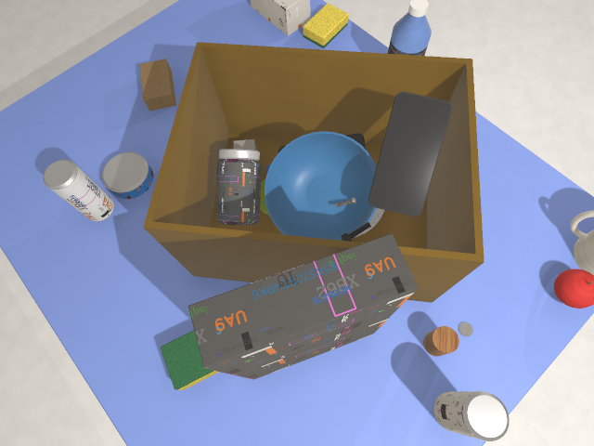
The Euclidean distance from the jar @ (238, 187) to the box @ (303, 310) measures 31 cm.
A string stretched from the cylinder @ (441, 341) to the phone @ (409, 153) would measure 27 cm.
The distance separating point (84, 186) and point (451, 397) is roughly 63 cm.
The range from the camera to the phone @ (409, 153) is 54 cm.
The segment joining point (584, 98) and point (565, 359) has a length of 109 cm.
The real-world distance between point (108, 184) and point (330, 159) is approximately 41 cm.
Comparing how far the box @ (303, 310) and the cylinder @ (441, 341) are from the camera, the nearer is the box.
